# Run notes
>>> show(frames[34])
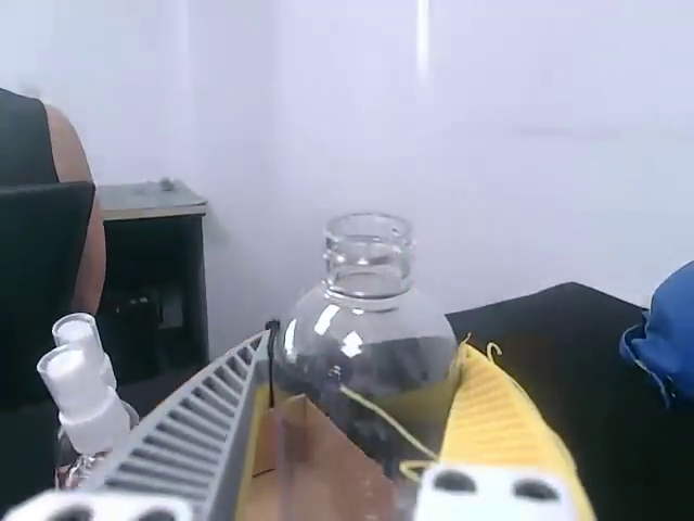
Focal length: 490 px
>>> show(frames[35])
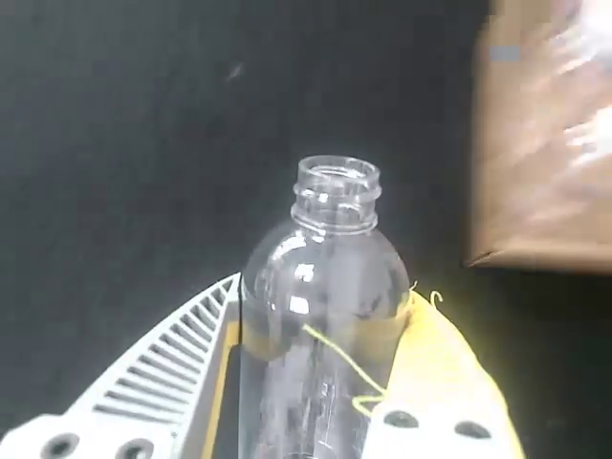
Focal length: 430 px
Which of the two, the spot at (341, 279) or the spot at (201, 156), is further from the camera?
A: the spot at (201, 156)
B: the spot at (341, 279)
A
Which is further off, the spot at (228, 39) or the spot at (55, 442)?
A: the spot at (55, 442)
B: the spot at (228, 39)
B
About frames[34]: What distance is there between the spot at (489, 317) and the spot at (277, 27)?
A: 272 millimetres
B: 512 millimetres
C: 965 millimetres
C
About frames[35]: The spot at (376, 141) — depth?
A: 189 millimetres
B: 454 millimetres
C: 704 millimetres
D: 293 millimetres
D
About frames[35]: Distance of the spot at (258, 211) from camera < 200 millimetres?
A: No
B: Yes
A
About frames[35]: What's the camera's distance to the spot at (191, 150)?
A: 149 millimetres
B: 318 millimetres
B
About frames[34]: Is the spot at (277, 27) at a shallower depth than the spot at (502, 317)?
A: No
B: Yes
A
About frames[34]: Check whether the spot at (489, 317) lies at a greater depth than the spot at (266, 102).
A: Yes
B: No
B
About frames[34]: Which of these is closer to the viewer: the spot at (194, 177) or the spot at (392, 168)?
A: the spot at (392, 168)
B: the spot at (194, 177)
A
